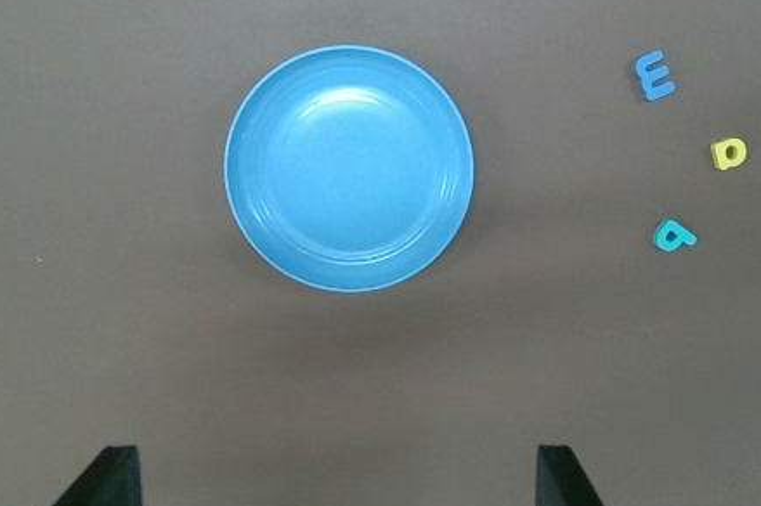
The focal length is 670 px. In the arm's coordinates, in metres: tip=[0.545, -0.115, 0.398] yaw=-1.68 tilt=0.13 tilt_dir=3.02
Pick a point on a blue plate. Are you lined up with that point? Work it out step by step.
Blue plate: pixel (349, 160)
Going straight down, the gripper lands at: (371, 179)
Error right in the image ≈ -0.018 m
Error up in the image ≈ 0.016 m
Image right, in the arm's axes = (cos(yaw), sin(yaw)) = (cos(-1.68), sin(-1.68)) = (-0.109, -0.994)
Image up, in the arm's axes = (-sin(yaw), cos(yaw)) = (0.994, -0.109)
Move = error right * image right + error up * image up = -0.018 * (-0.109, -0.994) + 0.016 * (0.994, -0.109) = (0.018, 0.016) m
Target = tip + move = (0.545, -0.115) + (0.018, 0.016) = (0.563, -0.099) m
Distance to move = sqrt(0.018^2 + 0.016^2) = 0.024 m
Lined up (within 0.02 m)? 0.024 >= 0.02, so no
